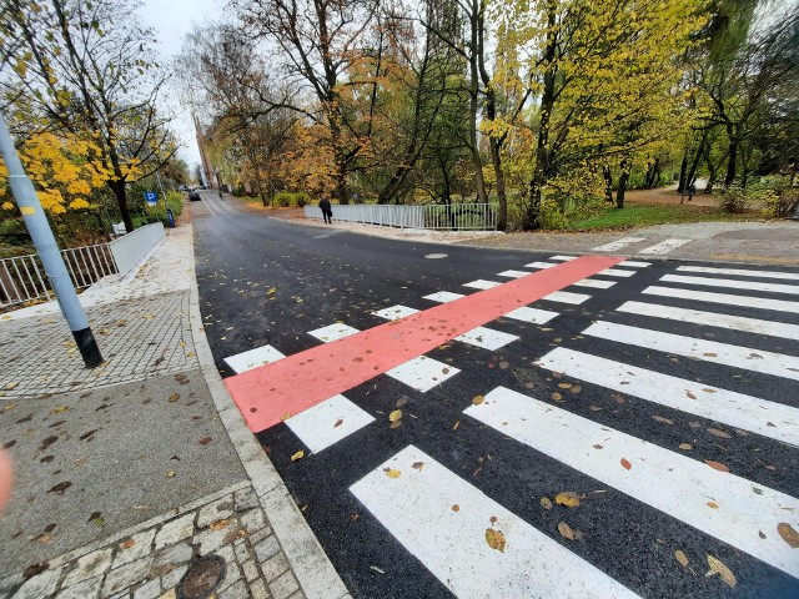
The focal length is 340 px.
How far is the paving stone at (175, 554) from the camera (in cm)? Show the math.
Opposite edges: (153, 560), (192, 550)
Actual span ≈ 25.6 cm
Span in the image = √((192 - 153)² + (560 - 550)²) = 40 px
Distance from the camera = focal length · actual span / span in the image = 340 · 25.6 / 40 = 217.6 cm
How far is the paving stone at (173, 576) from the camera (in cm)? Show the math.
Opposite edges: (163, 586), (187, 566)
Actual span ≈ 18.9 cm
Span in the image = √((187 - 163)² + (586 - 566)²) = 31 px
Distance from the camera = focal length · actual span / span in the image = 340 · 18.9 / 31 = 207.3 cm
